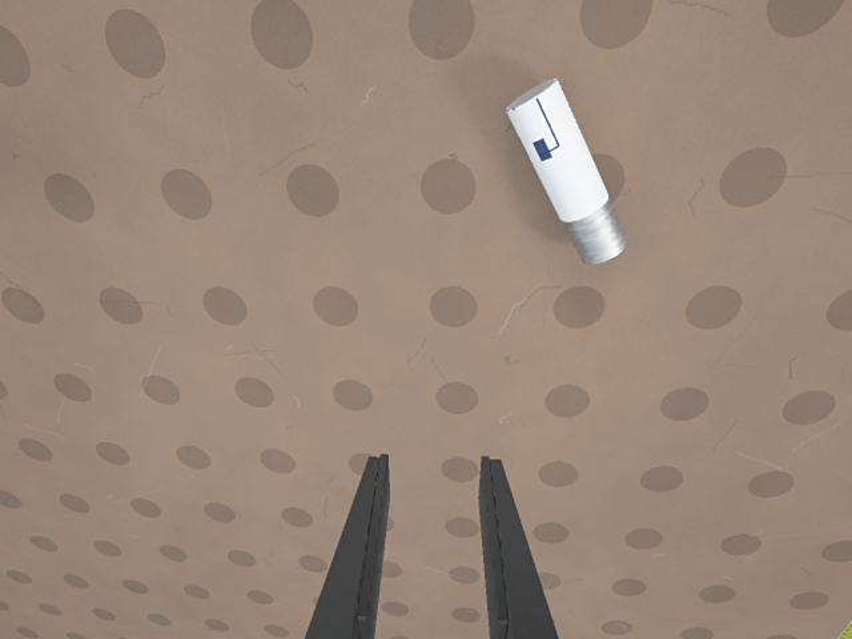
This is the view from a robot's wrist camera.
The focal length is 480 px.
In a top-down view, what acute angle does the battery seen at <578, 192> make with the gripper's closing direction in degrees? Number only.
58
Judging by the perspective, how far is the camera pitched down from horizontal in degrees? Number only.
56
